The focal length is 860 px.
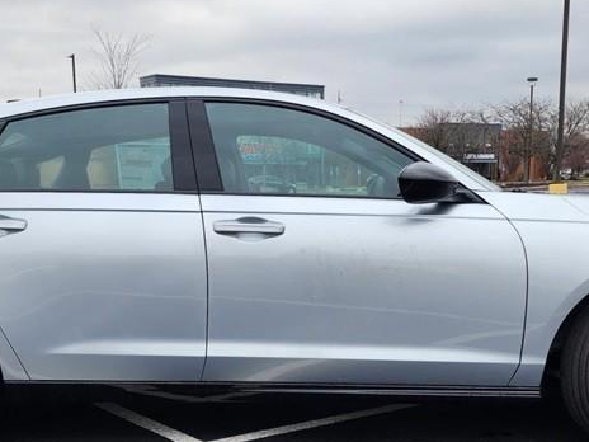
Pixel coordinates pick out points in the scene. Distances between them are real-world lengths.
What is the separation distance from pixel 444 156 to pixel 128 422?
2061mm

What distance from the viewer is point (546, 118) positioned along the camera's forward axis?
56837mm

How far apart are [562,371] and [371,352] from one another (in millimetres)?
852

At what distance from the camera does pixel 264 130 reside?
392 cm

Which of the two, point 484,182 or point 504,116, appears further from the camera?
point 504,116

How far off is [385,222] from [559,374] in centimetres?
107

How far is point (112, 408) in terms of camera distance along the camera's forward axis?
15.0ft

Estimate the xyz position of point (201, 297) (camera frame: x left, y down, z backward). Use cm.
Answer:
(40, 33, -362)

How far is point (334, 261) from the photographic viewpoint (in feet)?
11.9

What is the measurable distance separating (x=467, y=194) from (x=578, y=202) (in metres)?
0.57

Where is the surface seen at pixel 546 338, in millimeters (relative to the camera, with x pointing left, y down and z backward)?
(-1081, 507, -3686)

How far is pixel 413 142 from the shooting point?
3870mm

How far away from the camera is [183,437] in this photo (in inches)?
160

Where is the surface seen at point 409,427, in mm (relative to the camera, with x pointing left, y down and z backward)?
(-578, 1037, -4243)

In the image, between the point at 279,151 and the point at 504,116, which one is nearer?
the point at 279,151

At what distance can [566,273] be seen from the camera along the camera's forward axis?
3.65 meters

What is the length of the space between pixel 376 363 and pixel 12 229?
166cm

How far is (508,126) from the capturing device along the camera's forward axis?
56.5 m

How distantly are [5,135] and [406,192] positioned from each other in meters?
1.80

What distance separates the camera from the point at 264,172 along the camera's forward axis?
150 inches
